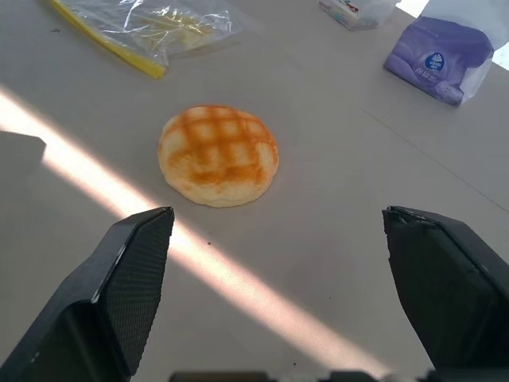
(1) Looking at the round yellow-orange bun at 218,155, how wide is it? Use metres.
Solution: Roughly 0.091 metres
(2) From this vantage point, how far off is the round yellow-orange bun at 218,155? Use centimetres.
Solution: Roughly 22.2 centimetres
